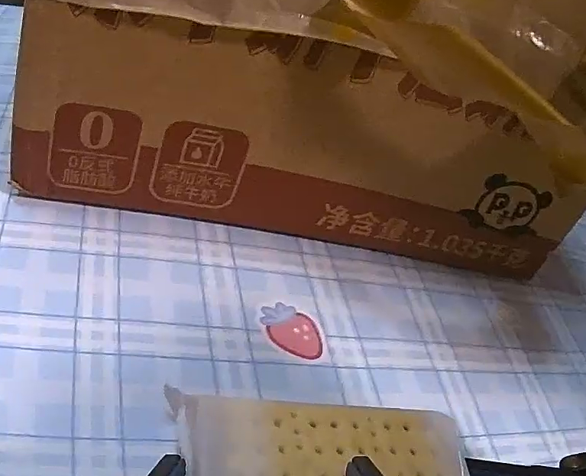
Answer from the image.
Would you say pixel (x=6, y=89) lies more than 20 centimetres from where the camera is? yes
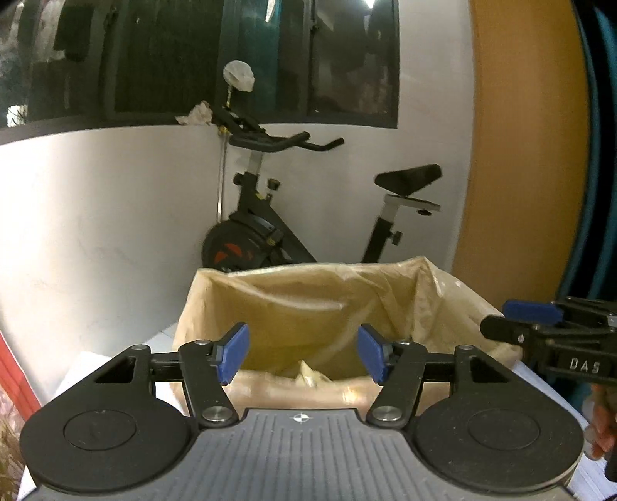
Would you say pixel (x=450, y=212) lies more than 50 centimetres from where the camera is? yes
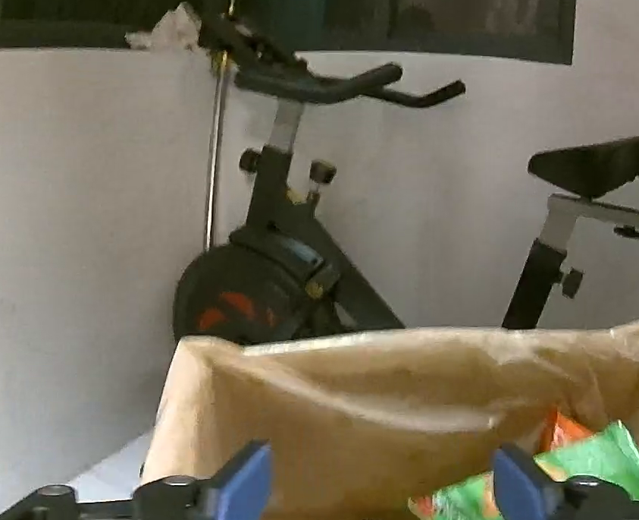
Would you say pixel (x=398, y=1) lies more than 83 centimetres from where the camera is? yes
